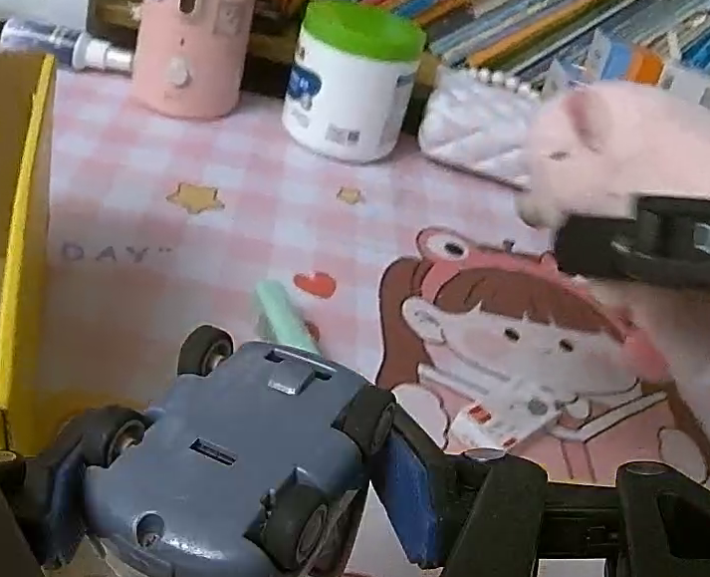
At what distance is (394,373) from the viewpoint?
38.1cm

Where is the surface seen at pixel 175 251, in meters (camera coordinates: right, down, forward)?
(-0.101, -0.020, 0.411)

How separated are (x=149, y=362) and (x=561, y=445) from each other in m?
0.211

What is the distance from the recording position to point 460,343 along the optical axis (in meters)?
0.415

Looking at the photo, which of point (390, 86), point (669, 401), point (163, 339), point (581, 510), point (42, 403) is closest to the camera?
point (581, 510)

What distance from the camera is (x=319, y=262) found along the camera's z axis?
17.36 inches

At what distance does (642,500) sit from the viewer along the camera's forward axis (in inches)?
3.54

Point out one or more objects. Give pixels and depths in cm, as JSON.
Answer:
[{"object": "plush pig", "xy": [673, 173], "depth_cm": 20.7}, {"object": "lidded jar", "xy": [355, 81], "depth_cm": 50.8}, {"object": "table mat", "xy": [245, 193], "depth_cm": 47.8}, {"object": "cylindrical sharpener", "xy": [200, 4], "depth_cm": 48.6}, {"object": "toy car", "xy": [235, 467], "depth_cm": 11.6}, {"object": "quilted handbag", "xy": [474, 124], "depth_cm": 55.4}]

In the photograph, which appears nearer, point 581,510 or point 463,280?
point 581,510

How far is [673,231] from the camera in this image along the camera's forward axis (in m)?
0.165

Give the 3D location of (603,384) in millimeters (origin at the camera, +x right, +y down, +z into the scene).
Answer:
(148, 57, 422)

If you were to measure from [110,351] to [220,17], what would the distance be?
279mm

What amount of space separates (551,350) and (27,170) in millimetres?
316

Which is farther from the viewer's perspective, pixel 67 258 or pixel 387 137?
pixel 387 137

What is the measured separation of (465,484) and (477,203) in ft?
1.525

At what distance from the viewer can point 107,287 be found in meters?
0.371

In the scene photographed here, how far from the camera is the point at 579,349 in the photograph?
443 millimetres

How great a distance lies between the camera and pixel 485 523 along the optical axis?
86 mm
